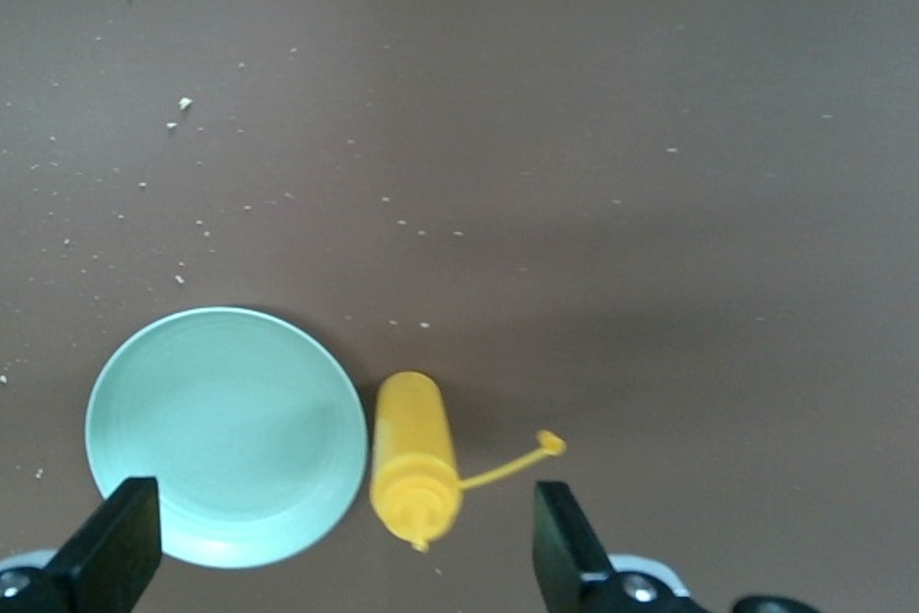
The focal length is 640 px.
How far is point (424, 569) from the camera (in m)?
0.502
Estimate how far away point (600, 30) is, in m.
0.436
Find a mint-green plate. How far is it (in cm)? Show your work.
Pixel: (218, 401)
Endpoints: (129, 341), (329, 530)
Size in the image = √((329 − 129)² + (530 − 341)²) = 275 px
Real size ≈ 19.7 cm
Depth = focal length × real size / size in the image = 640 × 19.7 / 275 = 45.8 cm
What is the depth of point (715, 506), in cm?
49.9
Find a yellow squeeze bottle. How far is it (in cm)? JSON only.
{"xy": [415, 483], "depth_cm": 33.2}
